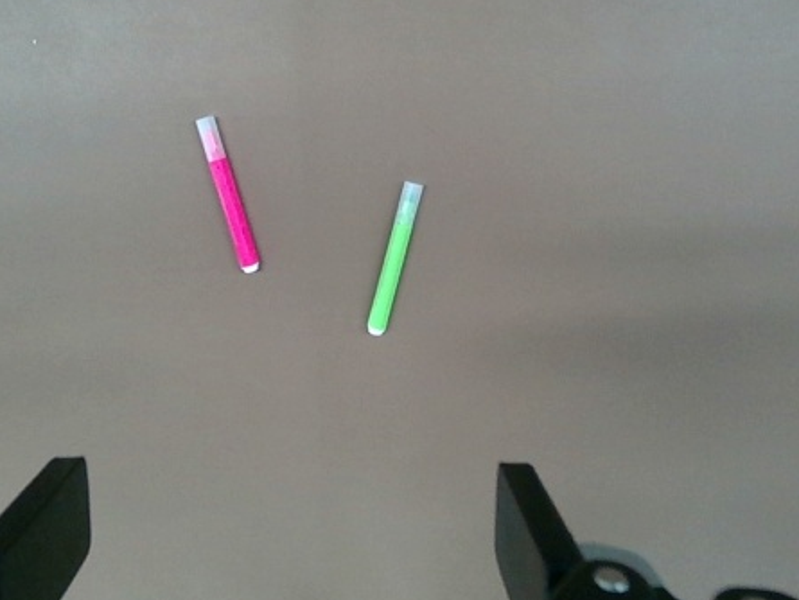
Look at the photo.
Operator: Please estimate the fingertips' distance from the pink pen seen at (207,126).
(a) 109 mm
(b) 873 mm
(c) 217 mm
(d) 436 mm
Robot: d
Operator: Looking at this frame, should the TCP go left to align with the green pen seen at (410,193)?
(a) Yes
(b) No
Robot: b
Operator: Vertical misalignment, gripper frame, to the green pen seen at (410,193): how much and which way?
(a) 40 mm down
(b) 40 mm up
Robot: b
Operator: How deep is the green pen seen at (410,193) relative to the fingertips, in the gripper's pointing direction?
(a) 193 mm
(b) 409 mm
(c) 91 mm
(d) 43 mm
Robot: b
